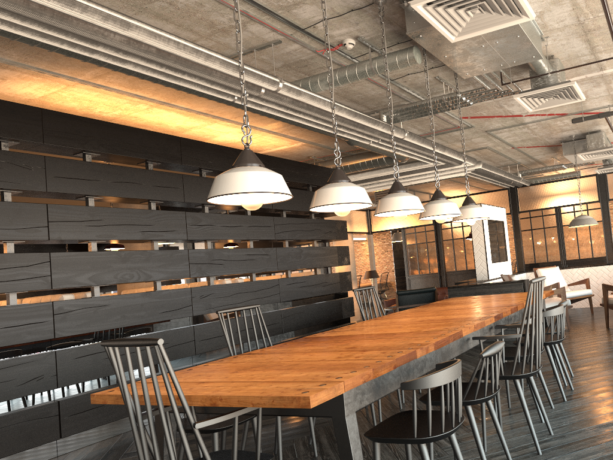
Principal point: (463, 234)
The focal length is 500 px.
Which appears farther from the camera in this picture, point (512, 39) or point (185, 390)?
point (512, 39)

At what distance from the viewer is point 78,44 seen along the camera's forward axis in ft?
10.1

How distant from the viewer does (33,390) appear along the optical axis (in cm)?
372

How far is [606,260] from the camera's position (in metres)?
11.5

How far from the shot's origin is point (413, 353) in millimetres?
2313

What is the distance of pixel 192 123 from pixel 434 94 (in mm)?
2851

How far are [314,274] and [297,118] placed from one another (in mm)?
2767

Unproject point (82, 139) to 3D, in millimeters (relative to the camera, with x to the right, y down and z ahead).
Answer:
(-3251, -809, 4233)

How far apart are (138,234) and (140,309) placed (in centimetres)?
69

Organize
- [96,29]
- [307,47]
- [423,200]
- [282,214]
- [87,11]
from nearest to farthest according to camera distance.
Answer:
[87,11], [96,29], [307,47], [282,214], [423,200]

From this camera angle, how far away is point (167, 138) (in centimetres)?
497

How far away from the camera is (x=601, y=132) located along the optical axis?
820 centimetres

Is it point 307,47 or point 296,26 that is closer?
point 296,26

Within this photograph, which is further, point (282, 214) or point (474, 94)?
point (282, 214)

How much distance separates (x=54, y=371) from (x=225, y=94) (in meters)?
2.53

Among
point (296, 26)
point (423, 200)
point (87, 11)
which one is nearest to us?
point (87, 11)

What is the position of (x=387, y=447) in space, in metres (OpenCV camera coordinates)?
(-0.51, 1.41, 3.32)

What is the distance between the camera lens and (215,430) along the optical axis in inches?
100

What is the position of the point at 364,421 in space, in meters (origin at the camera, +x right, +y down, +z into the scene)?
(-0.79, 1.47, 3.93)

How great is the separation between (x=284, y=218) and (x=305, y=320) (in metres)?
1.35

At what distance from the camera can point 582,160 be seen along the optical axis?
959cm

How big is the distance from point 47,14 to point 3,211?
1.84 meters

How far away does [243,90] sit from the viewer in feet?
7.52
